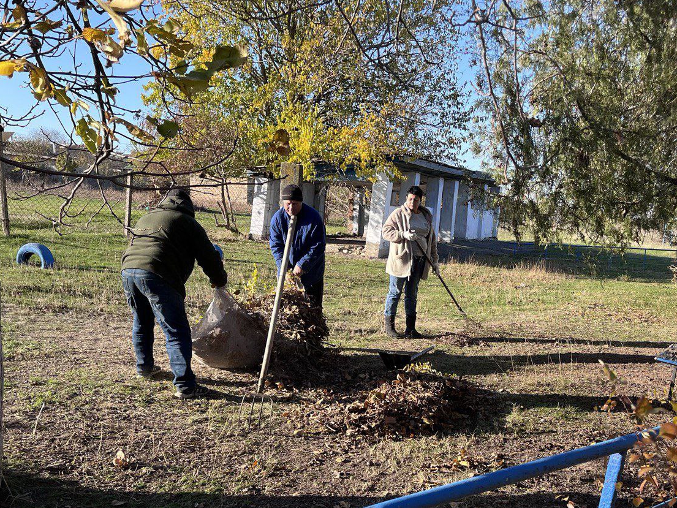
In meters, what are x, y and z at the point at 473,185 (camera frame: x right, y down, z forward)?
(1.58, -0.80, 6.50)

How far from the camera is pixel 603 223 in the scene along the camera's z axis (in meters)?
6.10

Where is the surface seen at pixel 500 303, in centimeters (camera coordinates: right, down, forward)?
(308, 95, 1063)

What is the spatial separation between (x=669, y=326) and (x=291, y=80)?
36.2 feet

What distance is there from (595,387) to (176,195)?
170 inches

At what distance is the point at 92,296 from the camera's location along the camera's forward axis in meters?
7.82

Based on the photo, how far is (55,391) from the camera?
14.1 ft

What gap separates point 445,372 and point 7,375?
4.07 m

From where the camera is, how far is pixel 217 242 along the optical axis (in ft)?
56.1

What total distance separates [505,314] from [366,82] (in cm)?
1031

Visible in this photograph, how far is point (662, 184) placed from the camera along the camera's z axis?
5.66 metres

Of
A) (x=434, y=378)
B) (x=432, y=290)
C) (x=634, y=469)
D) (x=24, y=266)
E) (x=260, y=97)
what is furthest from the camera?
(x=260, y=97)

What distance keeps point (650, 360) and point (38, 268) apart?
909 cm

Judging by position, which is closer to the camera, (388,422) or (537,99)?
(388,422)

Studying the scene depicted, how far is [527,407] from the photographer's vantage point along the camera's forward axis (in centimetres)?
480

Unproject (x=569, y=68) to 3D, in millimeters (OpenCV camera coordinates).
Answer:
(2301, -1853, 5571)

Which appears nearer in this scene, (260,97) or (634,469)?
(634,469)

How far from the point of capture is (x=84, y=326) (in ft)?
21.2

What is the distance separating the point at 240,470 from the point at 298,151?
458 inches

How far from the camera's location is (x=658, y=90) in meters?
5.31

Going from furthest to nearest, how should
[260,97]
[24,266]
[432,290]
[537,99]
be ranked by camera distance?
1. [260,97]
2. [432,290]
3. [24,266]
4. [537,99]

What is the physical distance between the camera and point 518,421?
446cm
